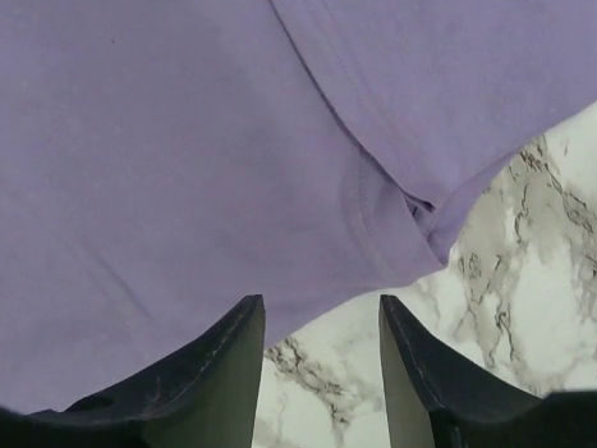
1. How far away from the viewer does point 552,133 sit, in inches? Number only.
9
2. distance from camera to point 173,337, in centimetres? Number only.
24
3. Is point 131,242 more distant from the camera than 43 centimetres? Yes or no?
No.
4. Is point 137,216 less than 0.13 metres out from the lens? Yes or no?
No.
